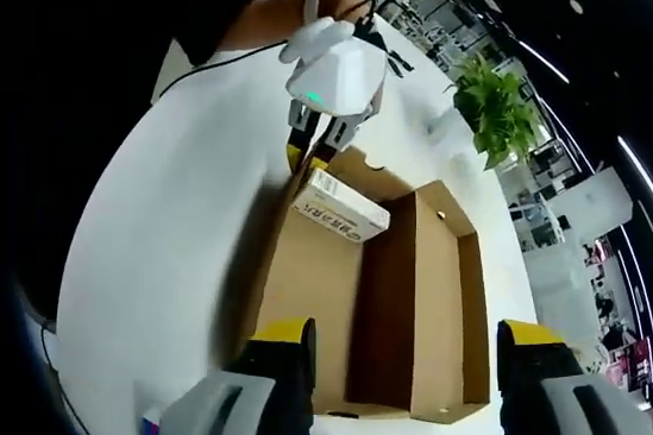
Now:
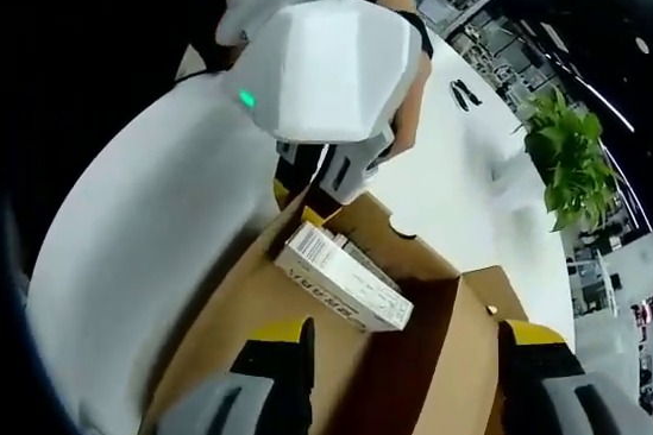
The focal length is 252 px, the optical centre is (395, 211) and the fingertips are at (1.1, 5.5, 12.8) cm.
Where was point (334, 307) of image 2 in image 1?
[337, 227]
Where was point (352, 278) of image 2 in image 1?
[349, 196]
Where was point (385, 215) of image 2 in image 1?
[362, 157]
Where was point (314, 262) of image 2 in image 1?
[329, 191]
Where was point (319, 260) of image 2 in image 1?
[331, 190]
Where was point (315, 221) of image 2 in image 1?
[322, 166]
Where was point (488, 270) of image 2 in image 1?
[433, 184]
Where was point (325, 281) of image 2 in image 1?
[336, 204]
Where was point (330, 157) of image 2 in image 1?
[332, 123]
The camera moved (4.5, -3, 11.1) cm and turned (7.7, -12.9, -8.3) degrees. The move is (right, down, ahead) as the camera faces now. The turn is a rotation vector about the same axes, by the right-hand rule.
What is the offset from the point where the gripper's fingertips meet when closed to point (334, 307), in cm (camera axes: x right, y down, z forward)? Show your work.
Same point in image 1: (337, 227)
Lens distortion: small
With the camera's turn undone = (337, 227) rotated by (-7.7, 12.9, 8.3) degrees = (390, 256)
Shift in x = 390 - 334 = 56 px
Pixels from centre = 390 - 395 = -5 px
Depth = (focal length * move right - pixels from centre * move ahead) / shift = (252 * 4.5 - (-5) * 11.1) / 56 = (1134 - (-55.5)) / 56 = 1189.5 / 56 = 21.2 cm
Right of the camera: about -5.5 cm
Down from the camera: about 8.7 cm
Offset = (right, down, depth) - fingertips = (-5.5, 8.7, 21.2) - (1.1, 5.5, 12.8) = (-6.6, 3.2, 8.4) cm
Is that point where the fingertips would close? no
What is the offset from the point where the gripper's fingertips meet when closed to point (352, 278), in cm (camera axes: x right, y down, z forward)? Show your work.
Same point in image 1: (349, 196)
Lens distortion: small
With the camera's turn undone = (349, 196) rotated by (-7.7, 12.9, 8.3) degrees = (406, 228)
Shift in x = 406 - 352 = 54 px
Pixels from centre = 406 - 395 = 11 px
Depth = (focal length * move right - pixels from centre * move ahead) / shift = (252 * 4.5 - 11 * 11.1) / 54 = (1134 - 122.1) / 54 = 1011.9 / 54 = 18.7 cm
Right of the camera: about -3.3 cm
Down from the camera: about 5.1 cm
Offset = (right, down, depth) - fingertips = (-3.3, 5.1, 18.7) - (1.1, 5.5, 12.8) = (-4.4, -0.4, 5.9) cm
Is that point where the fingertips would close? no
